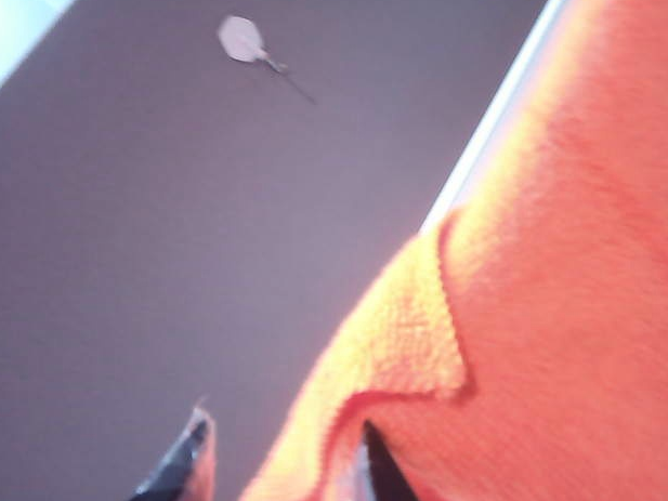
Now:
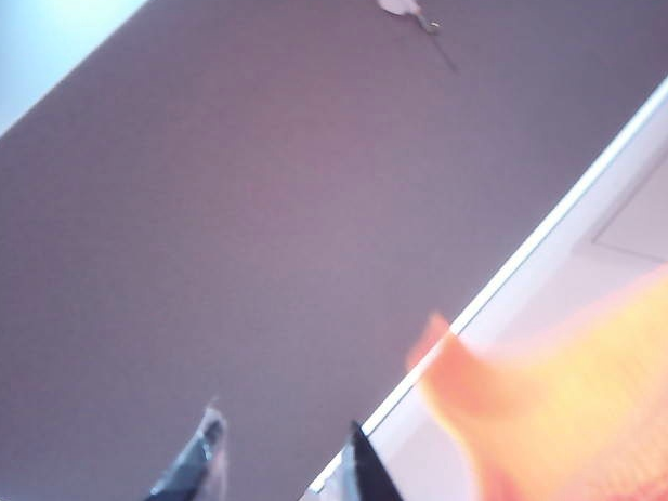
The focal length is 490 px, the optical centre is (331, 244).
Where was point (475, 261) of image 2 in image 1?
[371, 268]
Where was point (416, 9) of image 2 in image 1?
[264, 55]
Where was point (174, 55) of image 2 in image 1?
[34, 131]
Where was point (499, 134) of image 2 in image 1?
[367, 151]
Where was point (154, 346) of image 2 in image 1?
[65, 414]
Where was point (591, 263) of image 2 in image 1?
hidden
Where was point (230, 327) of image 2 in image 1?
[141, 379]
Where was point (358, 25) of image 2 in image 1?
[212, 76]
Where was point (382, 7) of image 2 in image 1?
[232, 57]
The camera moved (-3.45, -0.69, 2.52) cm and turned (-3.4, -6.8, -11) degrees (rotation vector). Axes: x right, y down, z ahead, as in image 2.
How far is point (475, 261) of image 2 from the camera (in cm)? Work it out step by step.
Match in image 1: (371, 268)
Lens distortion: small
With the camera's turn undone = (371, 268) rotated by (3.4, 6.8, 11) degrees = (427, 252)
Disparity in x = 427 − 475 = -48 px
Pixels from centre = 427 − 331 = 96 px
Depth = (focal length × move right − pixels from centre × move ahead) / disparity = (490 × (-3.45) − 96 × 2.52) / (-48) = (-1690.5 − 241.92) / (-48) = -1932.42 / (-48) = 40.3 cm
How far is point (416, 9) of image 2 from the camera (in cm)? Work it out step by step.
Match in image 1: (264, 55)
Lens distortion: small
With the camera's turn undone = (264, 55) rotated by (3.4, 6.8, 11) degrees = (362, 18)
Disparity in x = 362 − 416 = -54 px
Pixels from centre = 362 − 331 = 31 px
Depth = (focal length × move right − pixels from centre × move ahead) / disparity = (490 × (-3.45) − 31 × 2.52) / (-54) = (-1690.5 − 78.12) / (-54) = -1768.62 / (-54) = 32.8 cm
